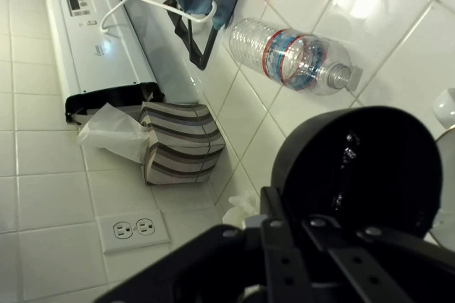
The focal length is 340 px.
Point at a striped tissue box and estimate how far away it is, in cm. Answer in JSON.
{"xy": [187, 143], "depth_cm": 58.3}
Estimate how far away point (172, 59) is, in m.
0.824
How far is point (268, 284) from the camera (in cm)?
8.8
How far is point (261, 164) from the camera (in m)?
0.535
